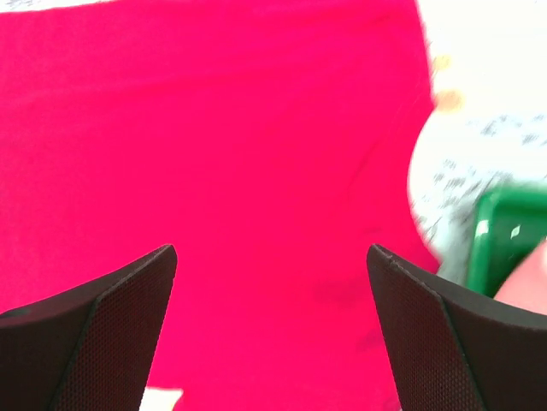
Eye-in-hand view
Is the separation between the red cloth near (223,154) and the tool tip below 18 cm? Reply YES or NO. NO
